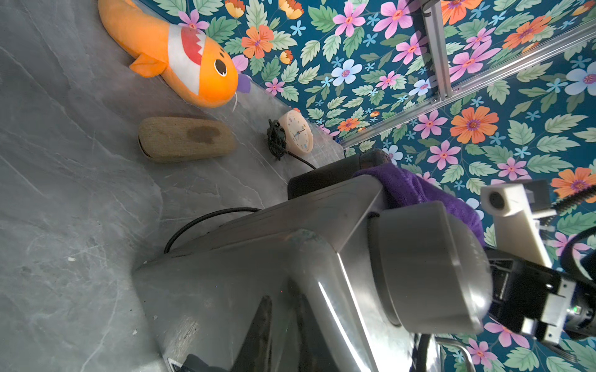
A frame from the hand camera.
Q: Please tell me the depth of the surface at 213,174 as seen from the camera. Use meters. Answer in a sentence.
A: The surface at 213,174 sits about 0.385m away.
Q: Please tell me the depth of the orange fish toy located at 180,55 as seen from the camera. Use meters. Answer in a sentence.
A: The orange fish toy located at 180,55 sits about 0.302m away.
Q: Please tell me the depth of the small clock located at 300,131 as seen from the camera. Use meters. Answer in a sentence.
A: The small clock located at 300,131 sits about 0.615m away.
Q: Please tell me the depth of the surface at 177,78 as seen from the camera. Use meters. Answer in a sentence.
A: The surface at 177,78 sits about 0.315m away.
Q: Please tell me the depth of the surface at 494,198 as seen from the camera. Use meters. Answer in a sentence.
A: The surface at 494,198 sits about 0.228m away.
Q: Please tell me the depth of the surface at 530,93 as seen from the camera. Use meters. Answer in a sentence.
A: The surface at 530,93 sits about 0.616m away.
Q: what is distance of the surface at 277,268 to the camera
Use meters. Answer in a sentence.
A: It's 0.104m away.
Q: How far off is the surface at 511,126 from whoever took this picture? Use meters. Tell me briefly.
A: About 0.633m from the camera.
